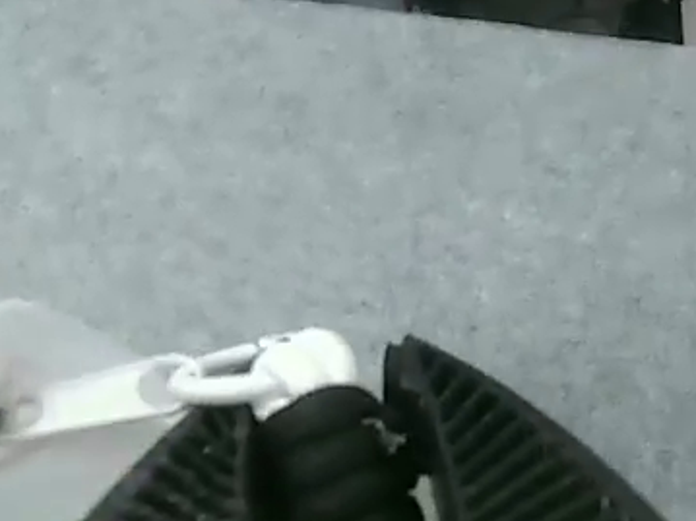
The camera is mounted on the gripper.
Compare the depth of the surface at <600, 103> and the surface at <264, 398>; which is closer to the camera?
the surface at <264, 398>
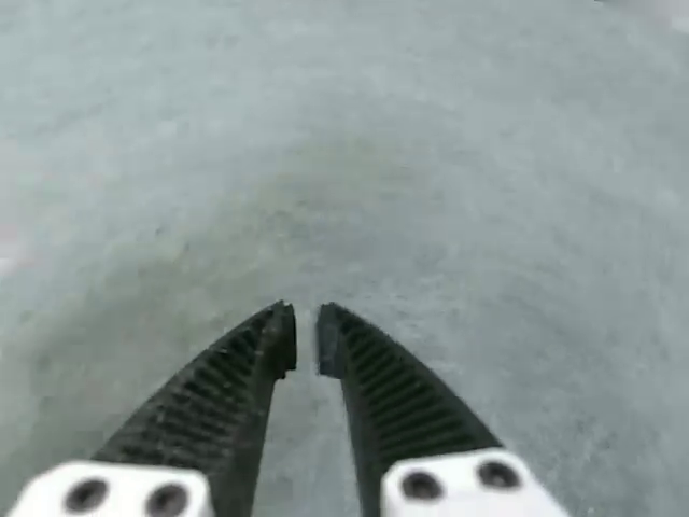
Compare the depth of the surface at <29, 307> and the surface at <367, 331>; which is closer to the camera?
the surface at <367, 331>
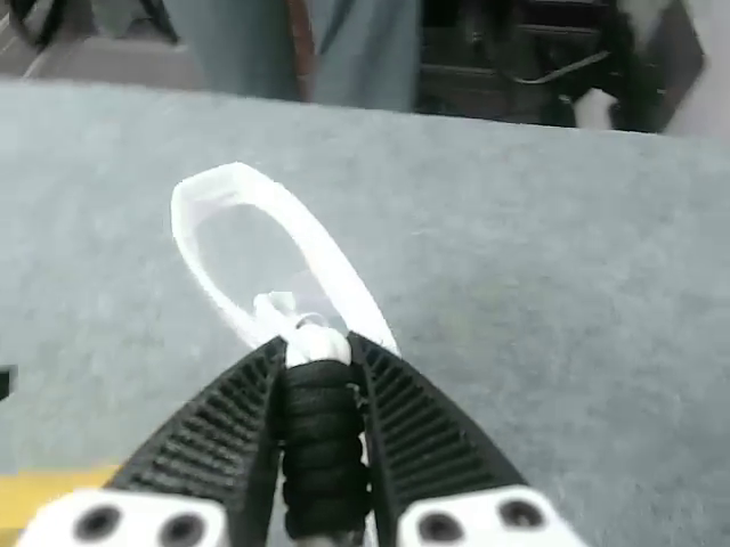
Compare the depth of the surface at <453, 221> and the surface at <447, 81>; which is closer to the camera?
the surface at <453, 221>
